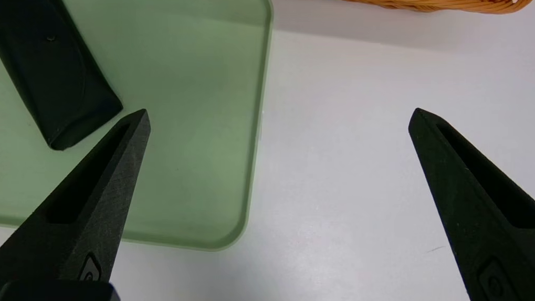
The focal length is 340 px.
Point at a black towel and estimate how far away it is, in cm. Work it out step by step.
Position in the image: (41, 54)
Edges: (3, 65), (75, 26)
Apparent size = √((75 − 3)² + (65 − 26)²) = 82 px
Actual size ≈ 7.2 cm
Distance from the camera = focal length × actual size / apparent size = 340 × 7.2 / 82 = 29.9 cm
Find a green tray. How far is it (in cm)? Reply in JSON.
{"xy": [204, 101], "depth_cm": 34.7}
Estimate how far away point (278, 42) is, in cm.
35.6
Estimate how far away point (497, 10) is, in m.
0.28
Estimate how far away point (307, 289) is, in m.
0.34
